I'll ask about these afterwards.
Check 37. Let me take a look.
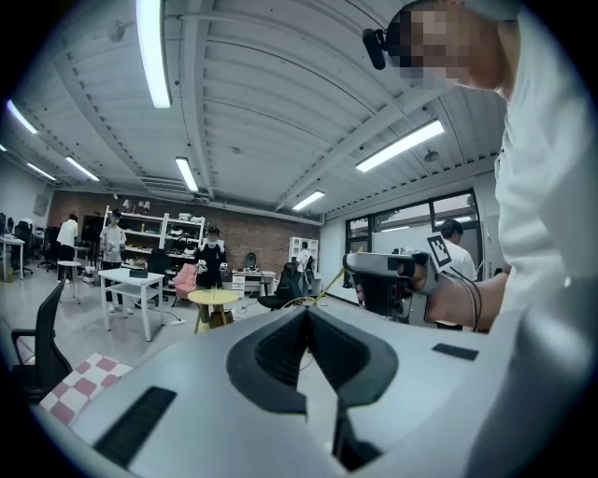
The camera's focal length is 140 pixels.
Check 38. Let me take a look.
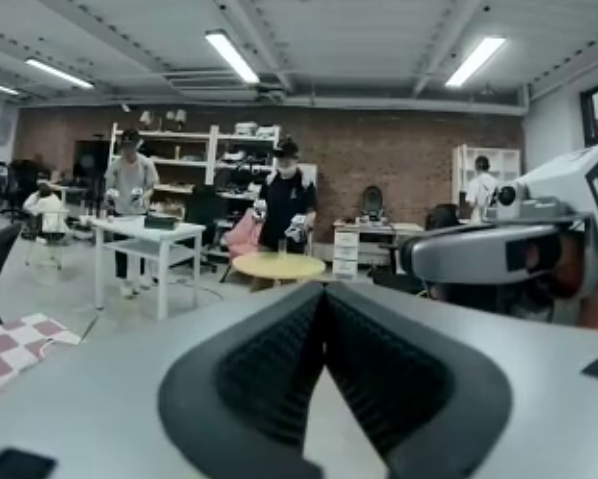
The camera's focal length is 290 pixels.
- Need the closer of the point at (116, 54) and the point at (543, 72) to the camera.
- The point at (543, 72).
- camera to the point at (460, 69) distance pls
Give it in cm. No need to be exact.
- 244 centimeters.
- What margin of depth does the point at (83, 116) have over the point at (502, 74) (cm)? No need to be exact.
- 157 centimeters.
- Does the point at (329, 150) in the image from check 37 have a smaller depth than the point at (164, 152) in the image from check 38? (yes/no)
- Yes.
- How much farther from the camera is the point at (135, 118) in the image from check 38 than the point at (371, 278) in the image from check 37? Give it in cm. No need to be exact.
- 427 centimeters.
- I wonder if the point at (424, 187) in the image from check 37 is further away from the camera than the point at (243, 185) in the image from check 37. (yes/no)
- No.
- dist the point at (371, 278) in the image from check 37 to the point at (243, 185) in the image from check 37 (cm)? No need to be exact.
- 376 centimeters.
